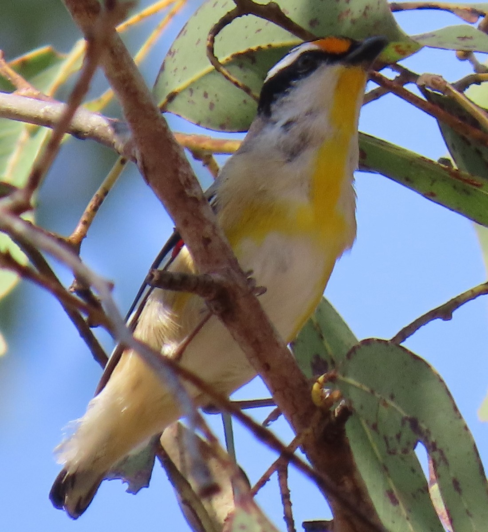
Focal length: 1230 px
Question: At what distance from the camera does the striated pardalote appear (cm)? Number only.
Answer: 20.5

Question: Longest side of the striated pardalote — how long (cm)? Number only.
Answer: 10.0

